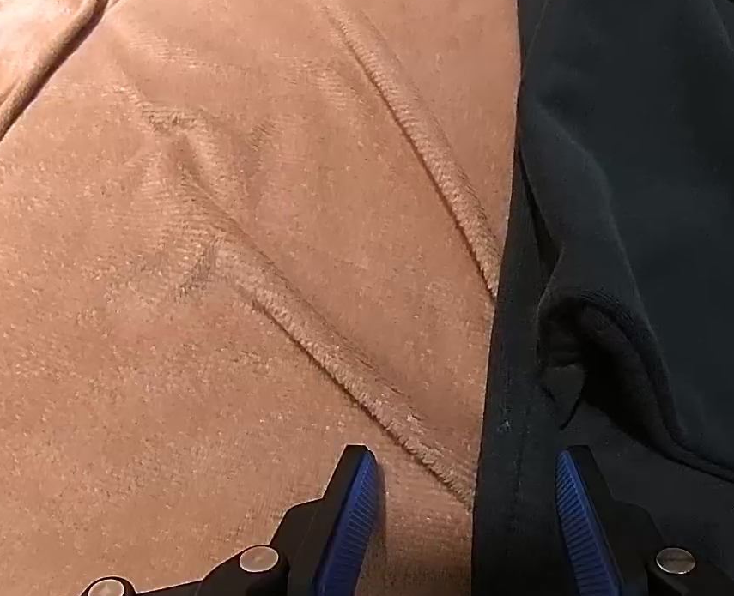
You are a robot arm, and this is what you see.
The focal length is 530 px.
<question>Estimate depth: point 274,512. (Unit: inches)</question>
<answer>About 4.5 inches</answer>
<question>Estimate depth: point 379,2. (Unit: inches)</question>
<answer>About 7.5 inches</answer>
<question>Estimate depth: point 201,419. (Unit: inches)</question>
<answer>About 4.9 inches</answer>
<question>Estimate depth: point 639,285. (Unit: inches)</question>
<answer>About 4.9 inches</answer>
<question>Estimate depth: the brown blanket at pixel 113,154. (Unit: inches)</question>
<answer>About 6.4 inches</answer>
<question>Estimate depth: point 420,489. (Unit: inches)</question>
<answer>About 4.6 inches</answer>
